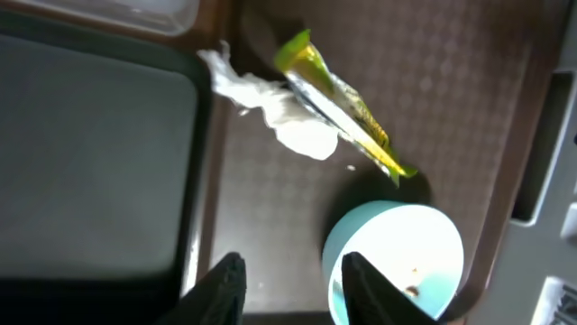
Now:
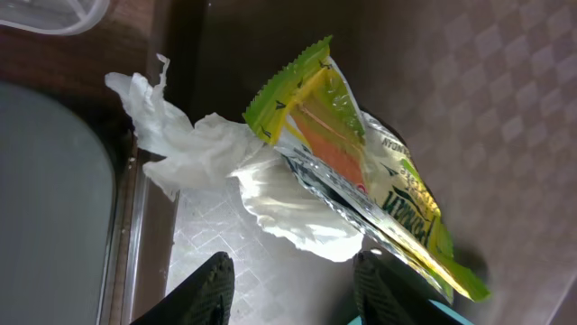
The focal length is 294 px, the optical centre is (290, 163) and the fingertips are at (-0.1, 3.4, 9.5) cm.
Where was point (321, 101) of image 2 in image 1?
[307, 61]
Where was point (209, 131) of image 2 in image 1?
[249, 79]
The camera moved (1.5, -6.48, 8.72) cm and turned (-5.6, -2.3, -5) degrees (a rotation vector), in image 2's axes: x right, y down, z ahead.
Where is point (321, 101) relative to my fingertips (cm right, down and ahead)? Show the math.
Same point in image 1: (307, 61)
Lens distortion: small
Corrected for the turn = (307, 61) rotated by (5.6, 2.3, 5) degrees = (330, 30)
Disparity in y = 30 - 101 = -71 px
Pixels from centre = 30 - 163 = -133 px
Depth = (focal length * move down - pixels from centre * move ahead) / disparity = (294 * (-6.48) - (-133) * 8.72) / (-71) = (-1905.12 - (-1159.76)) / (-71) = -745.36 / (-71) = 10.5 cm
Right of the camera = (x - centre x) * depth / focal length = (321 - 290) * 10.5 / 294 = 1.1 cm
Down from the camera = (y - centre y) * depth / focal length = (101 - 163) * 10.5 / 294 = -2.2 cm
Offset = (right, down, depth) - fingertips = (1.1, -2.2, 10.5) - (-0.1, 3.4, 9.5) = (1.2, -5.6, 1.0) cm
Between the fingers? no
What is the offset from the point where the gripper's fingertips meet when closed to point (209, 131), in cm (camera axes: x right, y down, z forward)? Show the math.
Same point in image 1: (249, 79)
Lens distortion: small
Corrected for the turn = (249, 79) rotated by (5.6, 2.3, 5) degrees = (269, 45)
Disparity in y = 45 - 131 = -86 px
Pixels from centre = 45 - 163 = -118 px
Depth = (focal length * move down - pixels from centre * move ahead) / disparity = (294 * (-6.48) - (-118) * 8.72) / (-86) = (-1905.12 - (-1028.96)) / (-86) = -876.16 / (-86) = 10.2 cm
Right of the camera = (x - centre x) * depth / focal length = (209 - 290) * 10.2 / 294 = -2.8 cm
Down from the camera = (y - centre y) * depth / focal length = (131 - 163) * 10.2 / 294 = -1.1 cm
Offset = (right, down, depth) - fingertips = (-2.8, -1.1, 10.2) - (-0.1, 3.4, 9.5) = (-2.7, -4.5, 0.7) cm
Between the fingers? no
